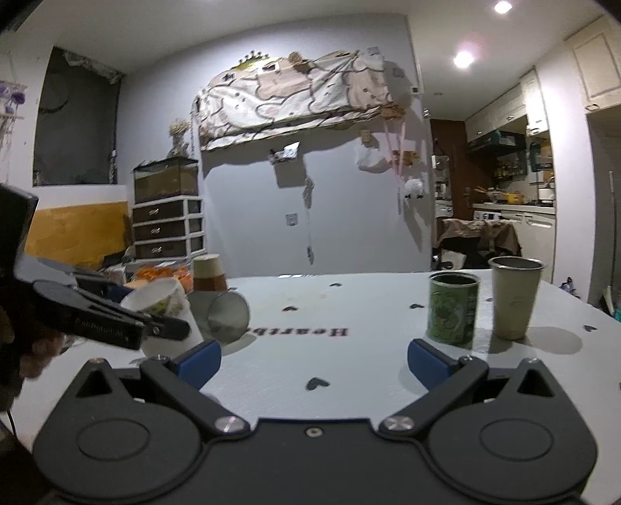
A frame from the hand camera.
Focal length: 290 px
- distance from camera to the upside-down brown paper cup near (x=209, y=272) (inches): 21.1
- farther from lens, the green cup near (x=451, y=307) or the grey metal cup near (x=225, y=316): grey metal cup
- the spot at (x=127, y=258) distance from lens (inches): 50.7
- depth to the beige cup near (x=514, y=297) (inches): 12.3
- more distant: the spot at (x=309, y=407) or the spot at (x=380, y=269): spot at (x=380, y=269)
